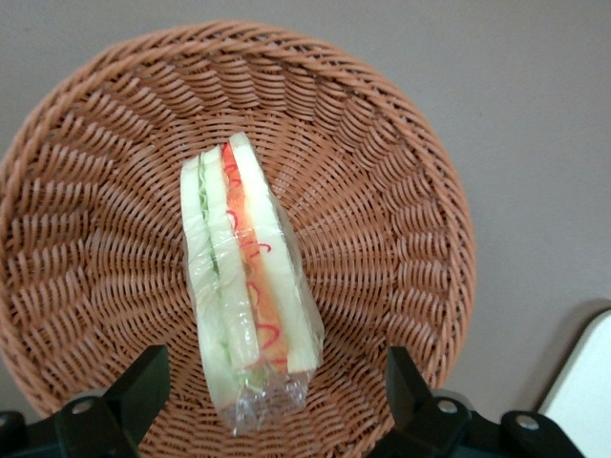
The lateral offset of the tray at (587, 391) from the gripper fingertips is 24 centimeters to the right.
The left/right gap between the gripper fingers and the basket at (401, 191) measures 7 centimeters to the right.
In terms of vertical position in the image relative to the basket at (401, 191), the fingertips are further down.
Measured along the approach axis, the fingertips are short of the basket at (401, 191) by 9 centimeters.
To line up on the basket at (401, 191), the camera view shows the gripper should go up.
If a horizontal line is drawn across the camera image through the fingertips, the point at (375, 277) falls above it.
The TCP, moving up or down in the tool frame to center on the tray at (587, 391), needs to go 9 centimeters down.
